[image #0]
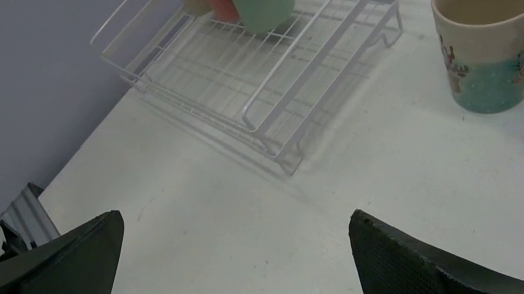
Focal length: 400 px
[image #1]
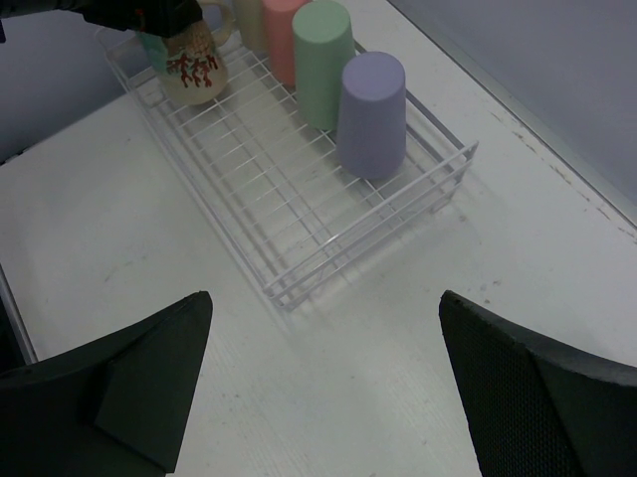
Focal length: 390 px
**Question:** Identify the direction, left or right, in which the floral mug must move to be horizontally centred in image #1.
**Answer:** Right.

